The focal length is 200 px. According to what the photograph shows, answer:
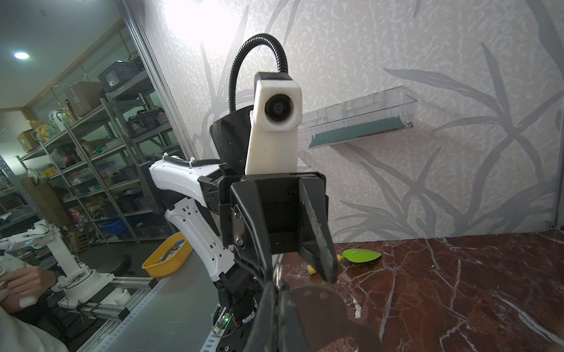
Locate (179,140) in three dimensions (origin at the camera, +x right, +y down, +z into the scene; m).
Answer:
(-0.370, -0.133, 0.772)

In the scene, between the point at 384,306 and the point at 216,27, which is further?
the point at 216,27

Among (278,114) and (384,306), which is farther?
(384,306)

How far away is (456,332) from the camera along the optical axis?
14.18 inches

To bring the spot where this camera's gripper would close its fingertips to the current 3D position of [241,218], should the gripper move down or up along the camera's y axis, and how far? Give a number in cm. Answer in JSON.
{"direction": "up", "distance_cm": 1.9}

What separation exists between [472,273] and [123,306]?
3.444ft

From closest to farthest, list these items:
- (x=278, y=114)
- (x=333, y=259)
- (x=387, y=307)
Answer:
(x=333, y=259)
(x=278, y=114)
(x=387, y=307)

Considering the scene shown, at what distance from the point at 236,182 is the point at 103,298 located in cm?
105.6

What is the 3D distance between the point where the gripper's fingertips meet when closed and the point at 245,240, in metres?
0.072

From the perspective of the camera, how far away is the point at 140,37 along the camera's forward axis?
66.3 cm

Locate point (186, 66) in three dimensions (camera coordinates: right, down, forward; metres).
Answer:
(-0.299, -0.351, 0.669)

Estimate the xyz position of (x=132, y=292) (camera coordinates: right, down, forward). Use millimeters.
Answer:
(-578, 439, 803)

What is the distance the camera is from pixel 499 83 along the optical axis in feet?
1.473

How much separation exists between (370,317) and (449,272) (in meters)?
0.213

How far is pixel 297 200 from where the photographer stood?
0.180 meters

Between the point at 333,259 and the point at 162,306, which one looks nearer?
the point at 333,259

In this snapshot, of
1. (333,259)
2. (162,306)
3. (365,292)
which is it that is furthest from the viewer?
(162,306)

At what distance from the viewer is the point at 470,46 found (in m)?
0.443

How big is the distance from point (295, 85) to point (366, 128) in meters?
0.375

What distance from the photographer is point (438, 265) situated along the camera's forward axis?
0.482 m

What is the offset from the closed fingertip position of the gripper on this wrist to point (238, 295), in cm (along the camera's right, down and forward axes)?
(-8.4, 20.8, 36.8)

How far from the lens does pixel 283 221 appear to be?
7.26 inches

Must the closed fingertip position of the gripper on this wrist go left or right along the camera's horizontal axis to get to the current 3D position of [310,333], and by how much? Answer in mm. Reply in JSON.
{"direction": "right", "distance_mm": 78}

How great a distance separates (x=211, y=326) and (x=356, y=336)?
1.225ft

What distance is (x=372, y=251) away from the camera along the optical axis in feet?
1.890

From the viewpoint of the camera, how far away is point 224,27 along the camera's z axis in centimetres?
58.6

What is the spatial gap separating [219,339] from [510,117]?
2.814 feet
